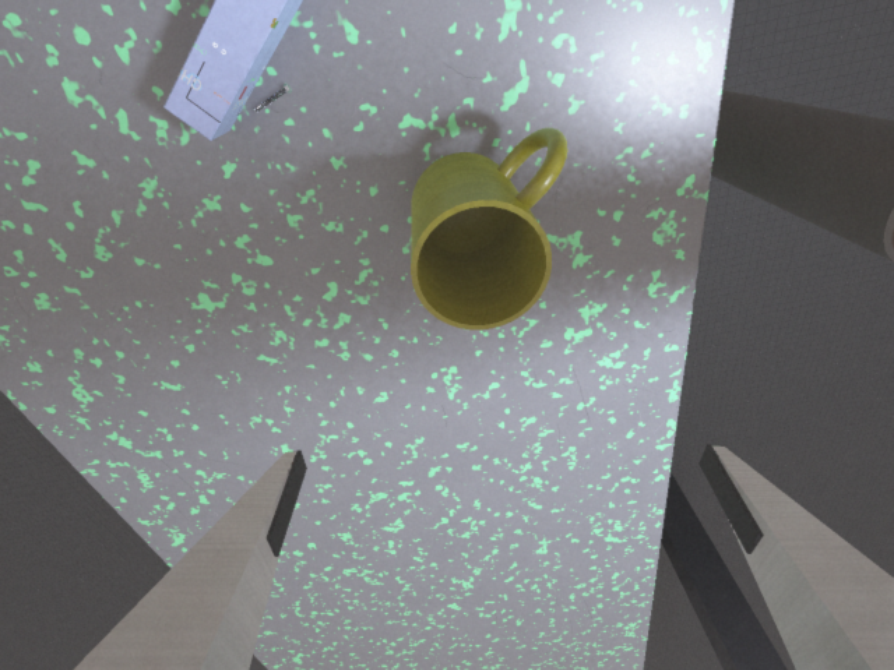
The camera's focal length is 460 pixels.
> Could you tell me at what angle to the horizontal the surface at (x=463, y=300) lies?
90 deg
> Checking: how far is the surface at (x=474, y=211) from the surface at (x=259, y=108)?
15 centimetres
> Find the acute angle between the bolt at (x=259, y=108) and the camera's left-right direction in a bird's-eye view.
29 deg
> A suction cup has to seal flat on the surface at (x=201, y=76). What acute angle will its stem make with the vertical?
0 deg
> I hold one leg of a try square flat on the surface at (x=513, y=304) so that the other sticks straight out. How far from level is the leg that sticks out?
1 deg
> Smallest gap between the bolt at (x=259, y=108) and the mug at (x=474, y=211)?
9 centimetres
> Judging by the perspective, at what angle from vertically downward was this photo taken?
34 deg
